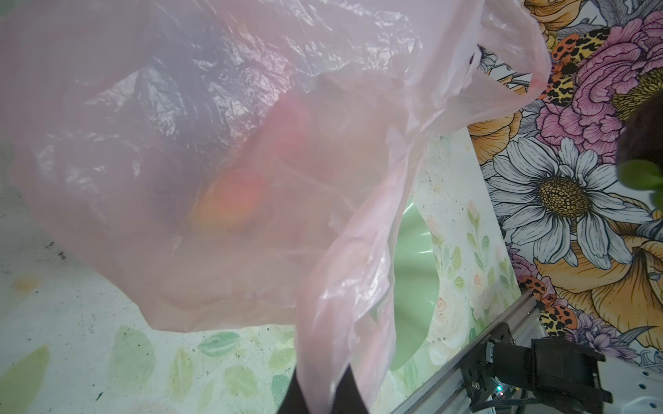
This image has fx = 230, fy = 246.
What's the distance to the surface at <141, 311> from the camera position in cm?
20.2cm
Looking at this photo, what's the depth of the surface at <533, 153> in cm?
62.5cm
Which one's further back, the surface at <151, 392> or the surface at <532, 238>?
The surface at <532, 238>
Who's closer to the camera, the surface at <558, 330> or the surface at <78, 395>?
The surface at <78, 395>
Where along the depth axis is the surface at <549, 320>, counting from the camera in cm?
62.0cm
